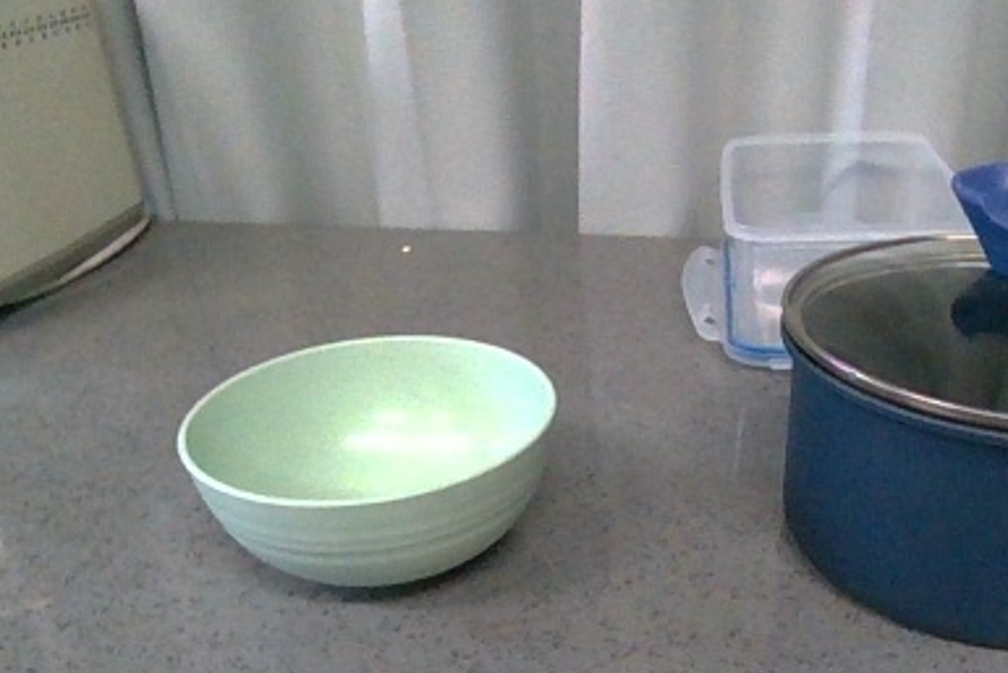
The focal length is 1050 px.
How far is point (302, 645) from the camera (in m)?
0.36
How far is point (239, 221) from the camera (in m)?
0.80
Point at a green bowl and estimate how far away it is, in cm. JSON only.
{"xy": [370, 462], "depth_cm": 44.3}
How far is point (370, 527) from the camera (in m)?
0.34
